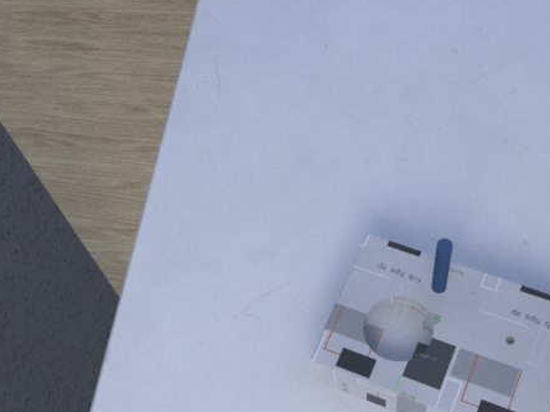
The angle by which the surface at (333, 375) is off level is 89°.
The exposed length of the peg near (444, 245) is 47 mm.
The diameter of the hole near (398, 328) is 35 mm.
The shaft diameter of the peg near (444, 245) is 7 mm.
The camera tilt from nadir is 30°.
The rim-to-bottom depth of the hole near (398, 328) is 13 mm.
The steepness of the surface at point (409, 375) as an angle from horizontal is 0°.
